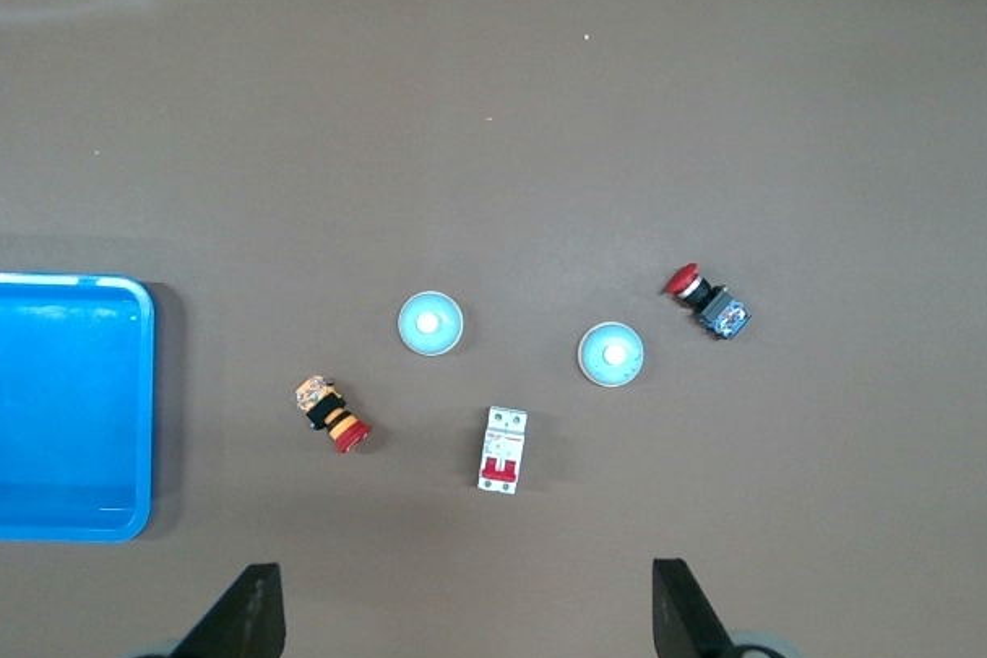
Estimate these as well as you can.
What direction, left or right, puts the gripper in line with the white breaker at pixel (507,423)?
Right
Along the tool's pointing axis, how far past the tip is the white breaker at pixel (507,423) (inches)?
16.6 in
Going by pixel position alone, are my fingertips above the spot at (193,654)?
Yes
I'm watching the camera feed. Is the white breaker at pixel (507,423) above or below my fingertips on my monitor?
Above
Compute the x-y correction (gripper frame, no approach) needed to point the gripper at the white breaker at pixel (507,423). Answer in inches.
Right 0.5 in, then down 2.5 in
